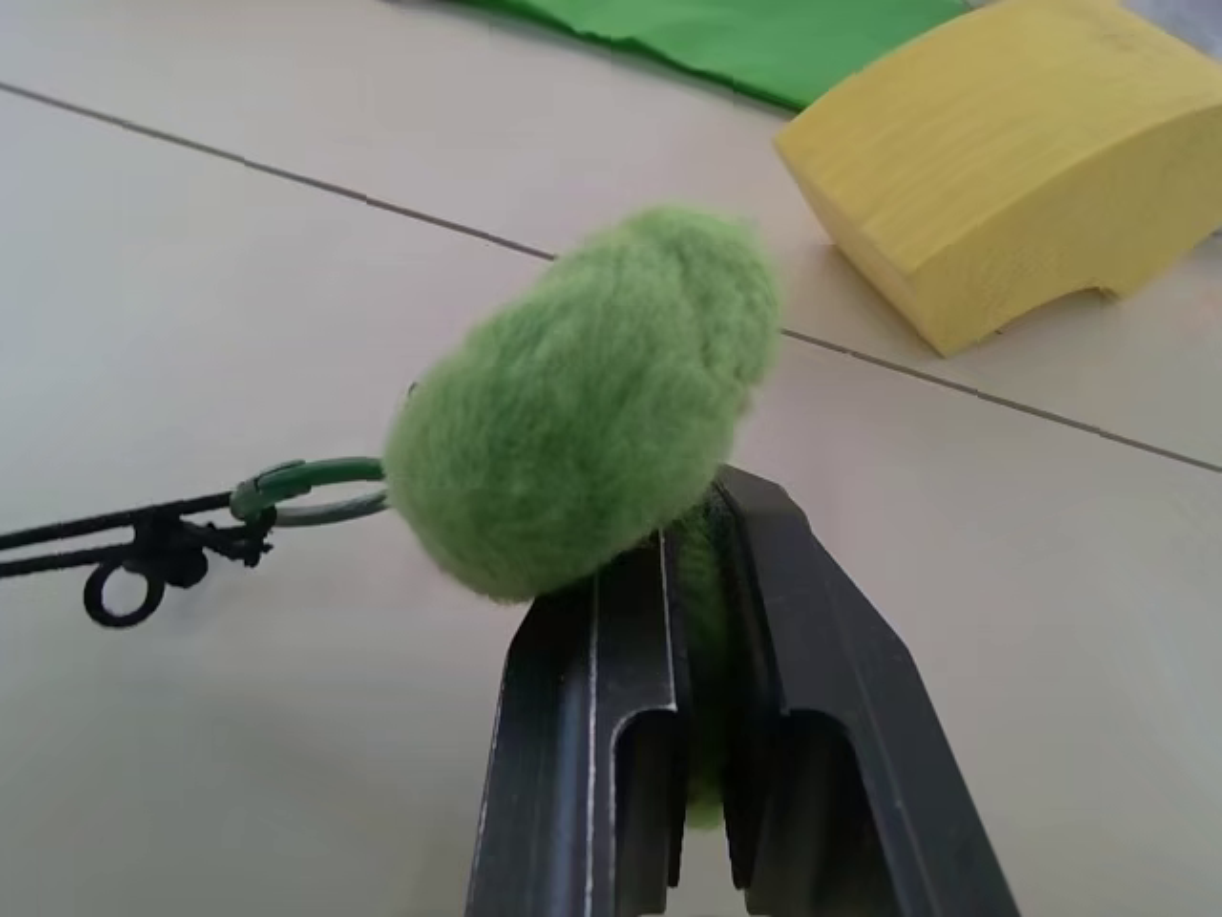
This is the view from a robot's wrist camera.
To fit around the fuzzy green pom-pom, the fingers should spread 2.5 centimeters.
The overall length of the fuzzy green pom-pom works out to 4.1 centimeters.
